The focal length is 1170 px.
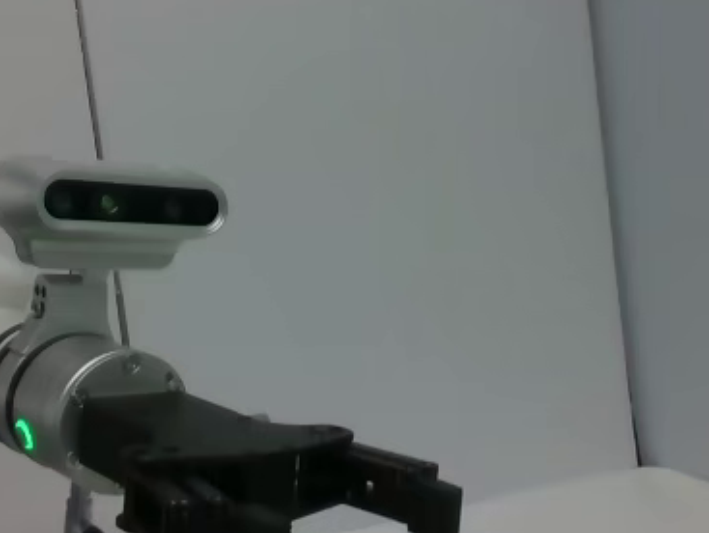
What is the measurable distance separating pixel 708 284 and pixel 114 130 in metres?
0.44

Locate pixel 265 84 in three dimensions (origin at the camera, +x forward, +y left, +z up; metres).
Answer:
(0.848, 0.065, 0.133)

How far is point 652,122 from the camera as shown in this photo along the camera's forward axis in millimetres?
888

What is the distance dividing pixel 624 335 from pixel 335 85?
326 millimetres

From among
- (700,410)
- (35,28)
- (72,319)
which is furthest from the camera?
(700,410)

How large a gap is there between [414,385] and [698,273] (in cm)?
22.9

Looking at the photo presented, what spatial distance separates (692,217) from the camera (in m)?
0.86

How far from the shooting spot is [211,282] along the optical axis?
33.31 inches

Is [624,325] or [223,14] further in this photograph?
[624,325]

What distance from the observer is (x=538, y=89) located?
3.031ft

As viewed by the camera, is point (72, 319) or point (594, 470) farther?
point (594, 470)

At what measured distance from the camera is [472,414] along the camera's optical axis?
92.2cm

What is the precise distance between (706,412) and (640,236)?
0.475ft

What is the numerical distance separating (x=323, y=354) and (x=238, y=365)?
2.56 inches

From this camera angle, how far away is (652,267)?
923mm

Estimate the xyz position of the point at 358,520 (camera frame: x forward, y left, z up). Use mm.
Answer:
(896, -3, -193)

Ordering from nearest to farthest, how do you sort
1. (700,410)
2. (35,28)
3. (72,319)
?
(72,319)
(35,28)
(700,410)

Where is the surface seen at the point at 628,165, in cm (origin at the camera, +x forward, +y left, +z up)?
(92.5, -21.8, 8.1)

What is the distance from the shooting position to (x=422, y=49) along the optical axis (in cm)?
88.8

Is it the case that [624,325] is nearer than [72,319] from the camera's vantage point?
No

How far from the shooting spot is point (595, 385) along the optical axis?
96.0 centimetres

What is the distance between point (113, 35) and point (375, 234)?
0.788 feet

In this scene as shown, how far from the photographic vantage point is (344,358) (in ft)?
2.90
